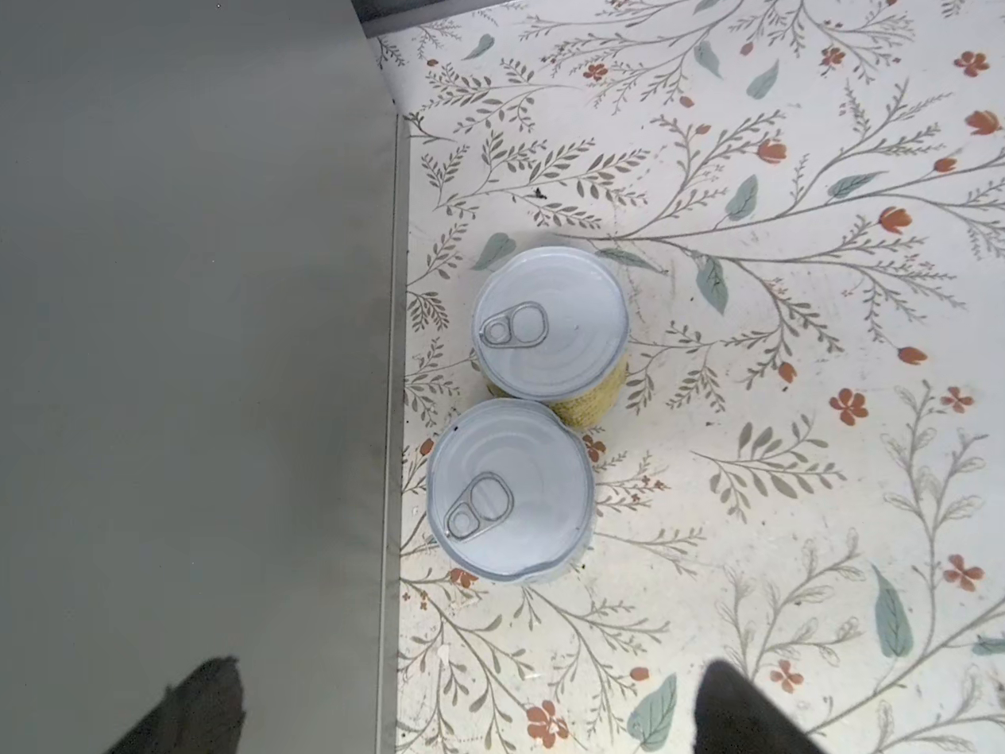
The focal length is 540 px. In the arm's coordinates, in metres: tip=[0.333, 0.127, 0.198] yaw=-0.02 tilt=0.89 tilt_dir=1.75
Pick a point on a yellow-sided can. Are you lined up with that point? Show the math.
Yellow-sided can: at (550, 310)
Spot straight below the gripper: (551, 648)
Error right in the picture ≈ 0.014 m
Error up in the picture ≈ 0.140 m
Picture right, in the arm's axes = (cos(yaw), sin(yaw)) = (cos(-0.02), sin(-0.02)) = (1.000, -0.020)
Picture up, in the arm's axes = (-sin(yaw), cos(yaw)) = (0.020, 1.000)
Move = error right × picture right + error up × picture up = 0.014 × (1.000, -0.020) + 0.140 × (0.020, 1.000) = (0.017, 0.140) m
Target = tip + move = (0.333, 0.127) + (0.017, 0.140) = (0.350, 0.267) m
Length of the move = √(0.017² + 0.140²) = 0.141 m
Lined up (within 0.02 m)? 0.141 ≥ 0.02, so no
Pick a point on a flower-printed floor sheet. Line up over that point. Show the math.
Flower-printed floor sheet: at (894, 148)
Spot straight below the gripper: (551, 648)
Error right in the picture ≈ 0.211 m
Error up in the picture ≈ 0.243 m
Picture right, in the arm's axes = (cos(yaw), sin(yaw)) = (cos(-0.02), sin(-0.02)) = (1.000, -0.020)
Picture up, in the arm's axes = (-sin(yaw), cos(yaw)) = (0.020, 1.000)
Move = error right × picture right + error up × picture up = 0.211 × (1.000, -0.020) + 0.243 × (0.020, 1.000) = (0.216, 0.239) m
Target = tip + move = (0.333, 0.127) + (0.216, 0.239) = (0.549, 0.366) m
Length of the move = √(0.216² + 0.239²) = 0.322 m
Lined up before moving (within 0.02 m)? 0.322 ≥ 0.02, so no
